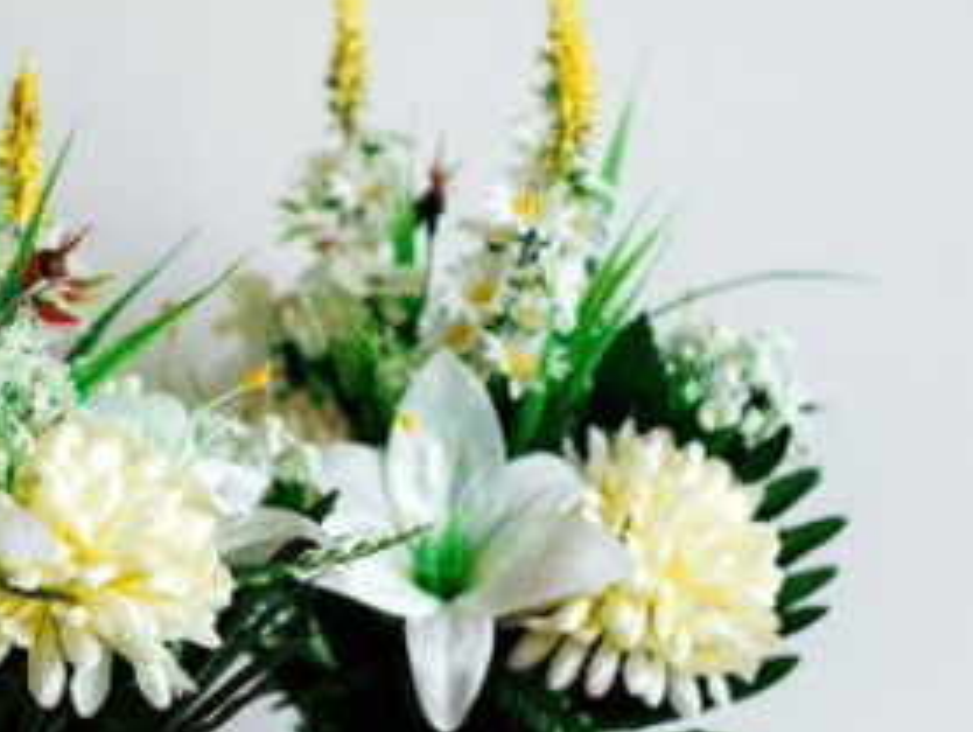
Is the white chrysanthemum located at (96, 572) located more distant from the camera compared to the flower arrangement located at (523, 471)? Reply YES or NO. NO
Tell me the distance from the viewpoint to the white small flower cluster located at (523, 264). Close to 105.6 centimetres.
closer one? the white lily located at (460, 534) / the surface at (649, 169) Looks like the white lily located at (460, 534).
what depth is the surface at (684, 373) at That's 108.9 centimetres.
